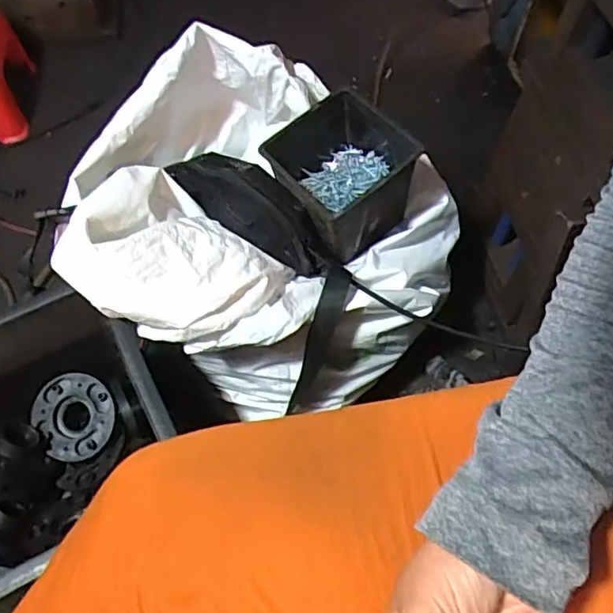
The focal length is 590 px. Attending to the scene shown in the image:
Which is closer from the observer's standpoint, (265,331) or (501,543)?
(501,543)

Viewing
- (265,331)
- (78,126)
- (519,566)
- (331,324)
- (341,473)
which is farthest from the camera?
(78,126)

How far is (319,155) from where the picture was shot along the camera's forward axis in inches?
27.79

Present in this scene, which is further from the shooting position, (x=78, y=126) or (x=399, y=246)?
(x=78, y=126)

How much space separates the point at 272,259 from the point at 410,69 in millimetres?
801

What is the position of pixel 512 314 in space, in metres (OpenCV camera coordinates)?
(0.290, 0.011, 0.828)

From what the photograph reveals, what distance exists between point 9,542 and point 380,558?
1.375ft

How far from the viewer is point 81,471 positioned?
0.658 metres

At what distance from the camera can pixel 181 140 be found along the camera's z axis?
0.701m

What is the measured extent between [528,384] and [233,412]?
17.77 inches

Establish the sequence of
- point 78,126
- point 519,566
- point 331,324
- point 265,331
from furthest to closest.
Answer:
point 78,126 → point 331,324 → point 265,331 → point 519,566

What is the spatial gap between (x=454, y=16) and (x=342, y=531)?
4.509 ft

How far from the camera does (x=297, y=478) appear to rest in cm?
35.6

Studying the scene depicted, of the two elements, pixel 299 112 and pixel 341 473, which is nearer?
pixel 341 473

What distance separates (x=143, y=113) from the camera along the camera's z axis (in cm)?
61.5

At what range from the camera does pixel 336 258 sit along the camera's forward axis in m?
0.666

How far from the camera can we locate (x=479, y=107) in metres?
1.207

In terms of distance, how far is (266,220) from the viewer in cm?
60.6

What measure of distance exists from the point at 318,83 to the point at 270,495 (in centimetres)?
55.3

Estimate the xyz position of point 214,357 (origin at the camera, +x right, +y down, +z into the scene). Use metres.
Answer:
(-0.102, 0.056, 0.655)

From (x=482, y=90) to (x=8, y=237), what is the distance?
0.941 meters

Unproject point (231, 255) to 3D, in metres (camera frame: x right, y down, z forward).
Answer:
(-0.073, -0.049, 0.569)

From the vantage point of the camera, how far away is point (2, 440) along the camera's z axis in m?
0.630
